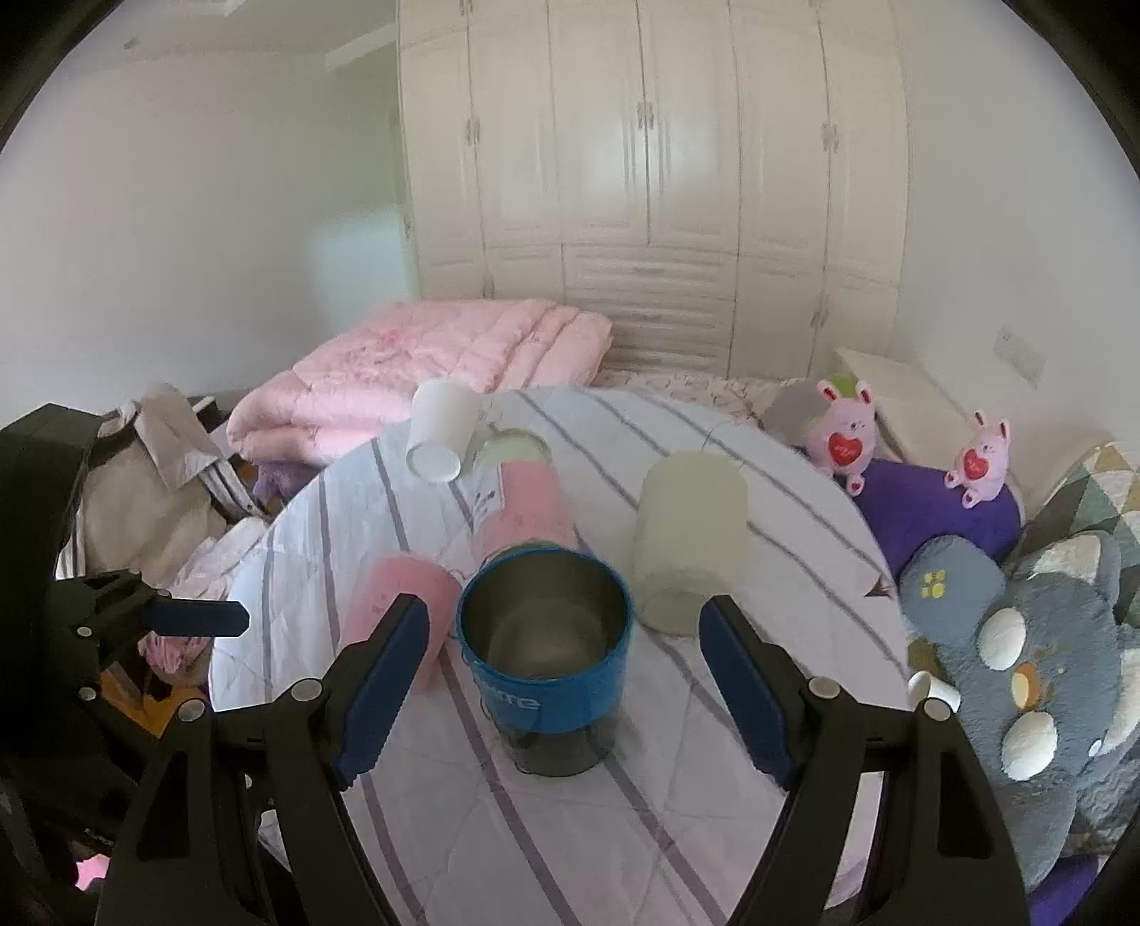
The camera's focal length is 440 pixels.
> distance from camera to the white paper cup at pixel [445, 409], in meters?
0.399 m
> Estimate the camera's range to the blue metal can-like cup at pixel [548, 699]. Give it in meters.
0.137 m
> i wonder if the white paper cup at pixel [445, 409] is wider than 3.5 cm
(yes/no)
Yes
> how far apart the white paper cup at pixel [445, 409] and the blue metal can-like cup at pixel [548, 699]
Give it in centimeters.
31.7 cm
